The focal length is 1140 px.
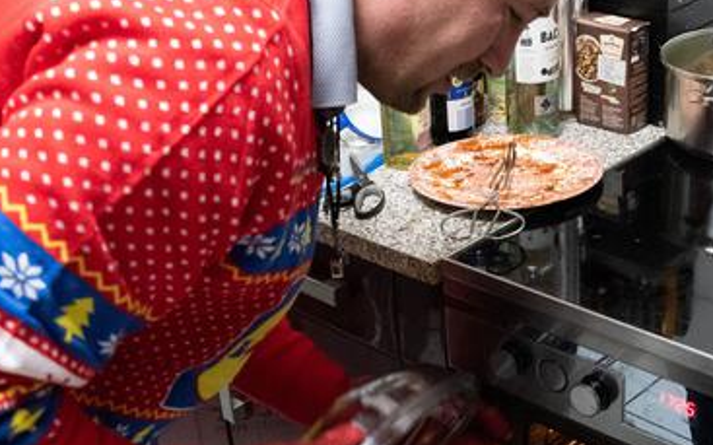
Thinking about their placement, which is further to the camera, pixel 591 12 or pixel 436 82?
pixel 591 12

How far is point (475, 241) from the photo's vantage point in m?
1.31

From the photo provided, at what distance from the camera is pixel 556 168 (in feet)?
4.67

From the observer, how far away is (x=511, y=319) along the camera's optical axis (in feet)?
4.00

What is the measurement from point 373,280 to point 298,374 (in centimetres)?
23

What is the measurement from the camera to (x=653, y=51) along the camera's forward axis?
1.54 m

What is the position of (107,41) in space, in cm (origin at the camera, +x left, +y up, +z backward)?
(14, 10, -70)

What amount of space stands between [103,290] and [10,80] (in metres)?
0.17

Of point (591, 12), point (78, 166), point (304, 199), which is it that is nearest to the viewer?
point (78, 166)

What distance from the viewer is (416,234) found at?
1.34 meters

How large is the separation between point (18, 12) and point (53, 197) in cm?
17

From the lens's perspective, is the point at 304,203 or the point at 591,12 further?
the point at 591,12

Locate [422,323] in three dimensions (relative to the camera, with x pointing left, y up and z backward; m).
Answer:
(-0.08, -0.12, -1.35)

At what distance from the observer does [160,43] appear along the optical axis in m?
0.69

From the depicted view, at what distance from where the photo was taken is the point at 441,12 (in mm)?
821

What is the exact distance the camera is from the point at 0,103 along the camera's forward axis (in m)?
0.79

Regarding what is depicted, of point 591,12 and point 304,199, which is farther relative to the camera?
point 591,12

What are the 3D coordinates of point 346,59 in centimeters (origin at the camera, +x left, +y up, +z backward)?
(1, 11, -82)

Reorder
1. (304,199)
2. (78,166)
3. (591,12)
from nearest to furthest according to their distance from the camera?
(78,166), (304,199), (591,12)

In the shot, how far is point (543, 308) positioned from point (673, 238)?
0.21m

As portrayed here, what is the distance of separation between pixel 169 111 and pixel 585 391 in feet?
2.04

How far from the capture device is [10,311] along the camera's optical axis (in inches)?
27.0

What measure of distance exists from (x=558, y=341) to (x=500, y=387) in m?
0.12
